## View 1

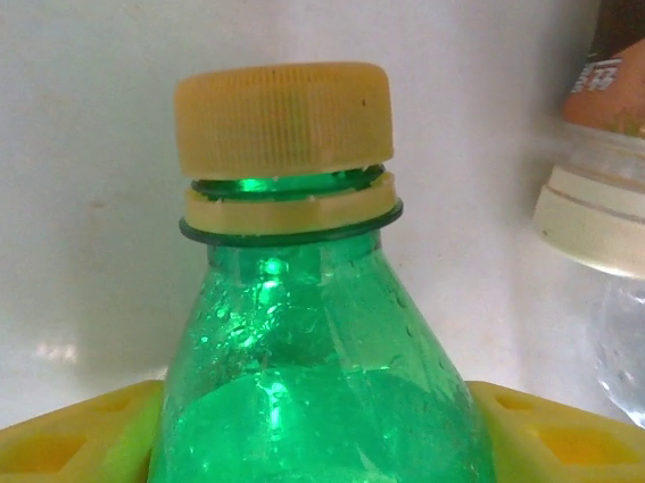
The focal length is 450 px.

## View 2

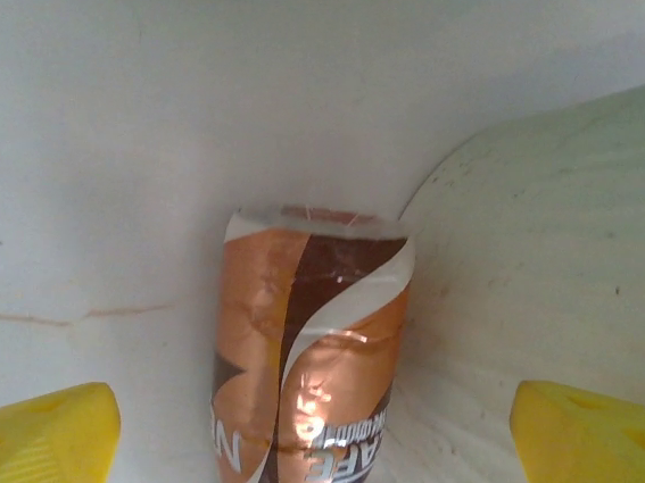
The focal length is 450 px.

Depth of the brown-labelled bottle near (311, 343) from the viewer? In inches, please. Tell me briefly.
Roughly 4.7 inches.
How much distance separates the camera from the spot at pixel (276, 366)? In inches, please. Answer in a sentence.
It's 4.8 inches away.
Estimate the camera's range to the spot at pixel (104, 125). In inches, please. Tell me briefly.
5.6 inches from the camera.
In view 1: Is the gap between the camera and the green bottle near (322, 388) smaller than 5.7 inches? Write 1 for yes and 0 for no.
1
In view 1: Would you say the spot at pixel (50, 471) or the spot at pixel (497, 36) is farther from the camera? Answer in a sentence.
I think the spot at pixel (497, 36).
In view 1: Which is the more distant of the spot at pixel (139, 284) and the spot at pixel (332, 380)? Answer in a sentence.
The spot at pixel (139, 284) is further away.
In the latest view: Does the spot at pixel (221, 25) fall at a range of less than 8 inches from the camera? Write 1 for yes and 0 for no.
1
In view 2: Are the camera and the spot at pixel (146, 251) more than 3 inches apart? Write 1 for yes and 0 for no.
1
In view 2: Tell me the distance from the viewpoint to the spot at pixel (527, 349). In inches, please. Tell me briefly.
Close to 4.6 inches.
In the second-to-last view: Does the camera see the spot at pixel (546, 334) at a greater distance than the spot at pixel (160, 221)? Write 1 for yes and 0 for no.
1
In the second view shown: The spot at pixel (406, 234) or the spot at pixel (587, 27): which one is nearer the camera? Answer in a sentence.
That's the spot at pixel (406, 234).
